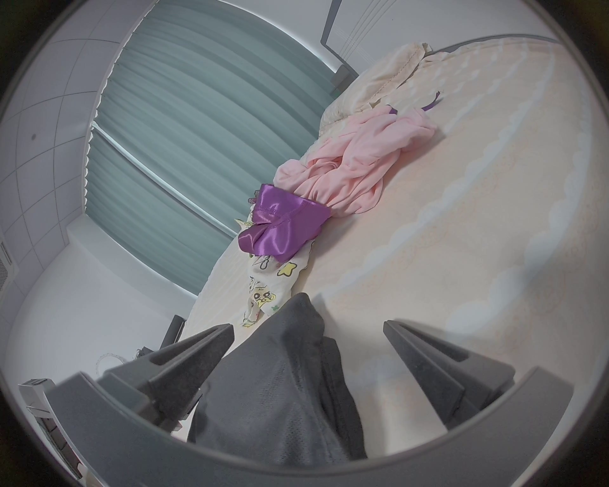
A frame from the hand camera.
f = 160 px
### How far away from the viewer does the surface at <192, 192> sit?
It's about 1446 mm away.

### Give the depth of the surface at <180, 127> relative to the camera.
1069 mm.

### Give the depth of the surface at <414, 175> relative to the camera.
Roughly 142 mm from the viewpoint.

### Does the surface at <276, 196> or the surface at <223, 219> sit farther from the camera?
Farther: the surface at <223, 219>

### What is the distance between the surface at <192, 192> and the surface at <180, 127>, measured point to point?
Around 652 mm, point to point.

